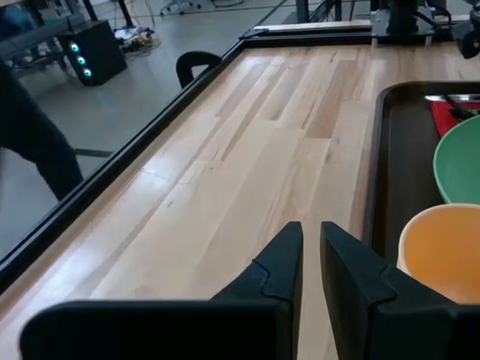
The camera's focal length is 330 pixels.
<question>What is the remaining forward travel for the fingers to reach the cup? Say it as you would aloud.</question>
<answer>nine centimetres</answer>
<question>how far left right up down to get on the cup
Say it as you would aloud.</question>
<answer>right twelve centimetres, down seven centimetres</answer>
